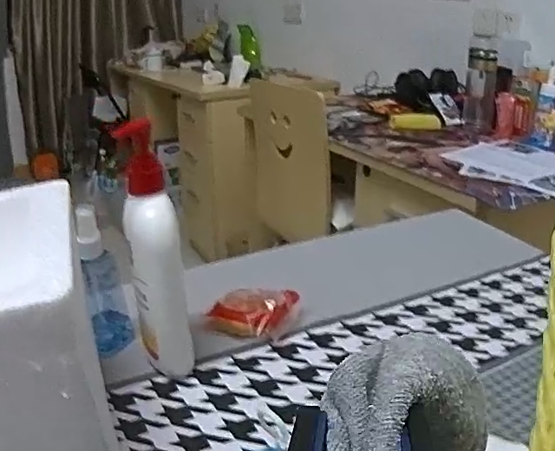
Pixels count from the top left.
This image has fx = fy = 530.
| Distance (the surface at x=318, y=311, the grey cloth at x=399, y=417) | 1.3 feet |
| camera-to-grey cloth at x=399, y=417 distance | 0.3 feet |
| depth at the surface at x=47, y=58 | 10.7 feet |
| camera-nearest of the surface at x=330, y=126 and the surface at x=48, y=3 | The surface at x=330, y=126 |
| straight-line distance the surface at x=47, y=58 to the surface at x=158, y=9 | 2.8 feet |
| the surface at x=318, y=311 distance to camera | 1.6 feet |
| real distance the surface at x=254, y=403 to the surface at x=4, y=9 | 12.4 feet |
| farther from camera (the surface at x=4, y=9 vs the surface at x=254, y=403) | The surface at x=4, y=9 |
